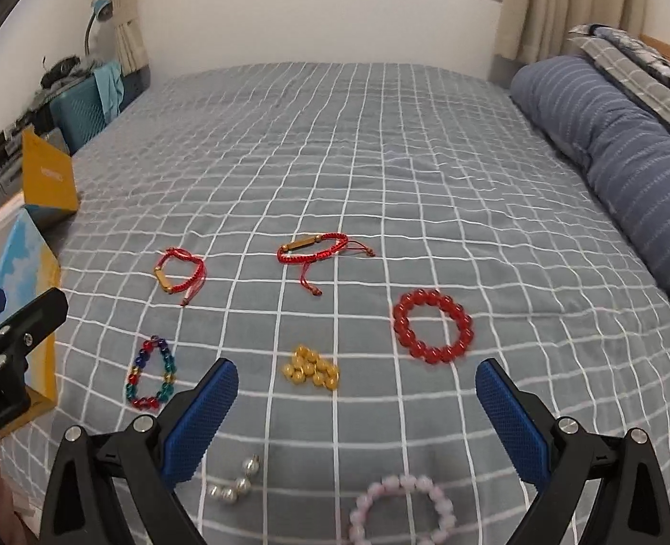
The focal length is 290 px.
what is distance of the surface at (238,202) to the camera 0.378 m
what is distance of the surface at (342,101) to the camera 0.700 m
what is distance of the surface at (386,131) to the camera 0.570 m
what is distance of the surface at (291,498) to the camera 0.153 m
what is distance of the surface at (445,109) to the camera 0.688 m
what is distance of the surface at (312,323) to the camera 0.247 m
